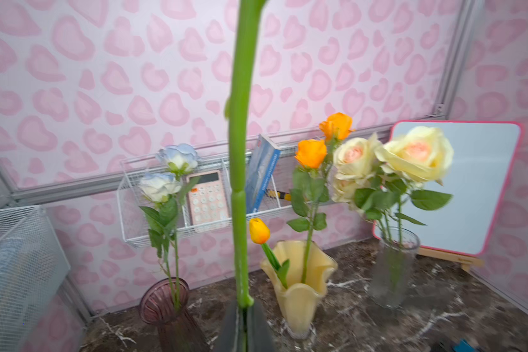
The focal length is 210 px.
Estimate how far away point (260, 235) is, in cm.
36.2
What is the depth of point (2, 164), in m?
0.475
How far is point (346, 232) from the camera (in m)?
0.816
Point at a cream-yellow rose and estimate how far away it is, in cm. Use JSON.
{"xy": [417, 155], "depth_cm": 25.9}
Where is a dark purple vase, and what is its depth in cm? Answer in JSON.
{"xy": [184, 346], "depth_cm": 44.4}
